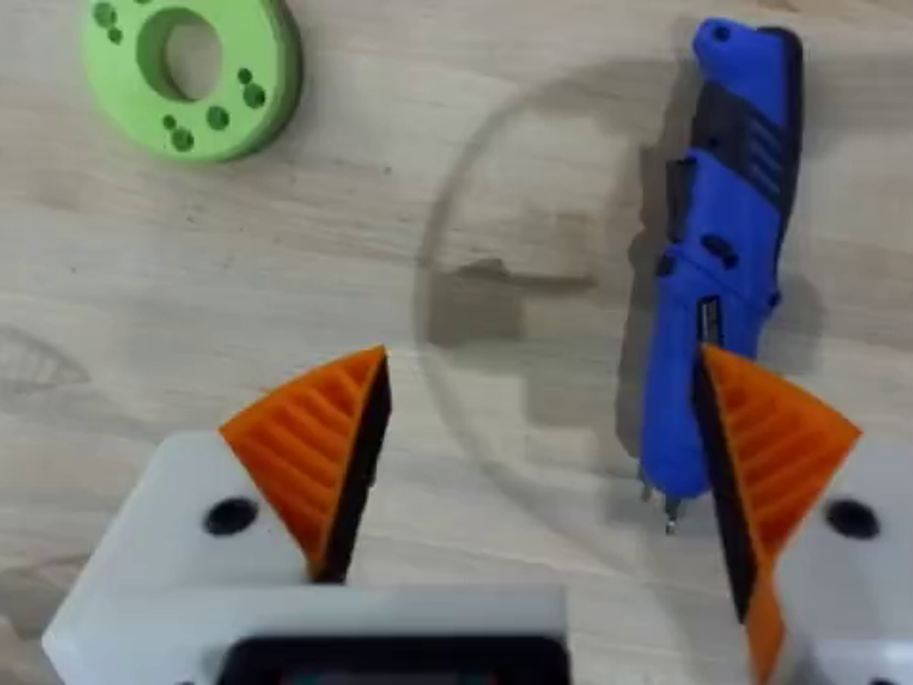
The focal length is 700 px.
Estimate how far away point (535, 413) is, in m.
0.35
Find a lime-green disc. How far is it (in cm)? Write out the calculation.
Position in the image: (212, 130)
Edge pixels: (90, 80), (299, 80)
Size in pixels = 299 - 90 = 209 px
Real size ≈ 8.9 cm
Depth = focal length · real size / size in pixels = 700 · 8.9 / 209 = 29.8 cm
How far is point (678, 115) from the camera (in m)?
0.31
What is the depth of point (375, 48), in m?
0.31
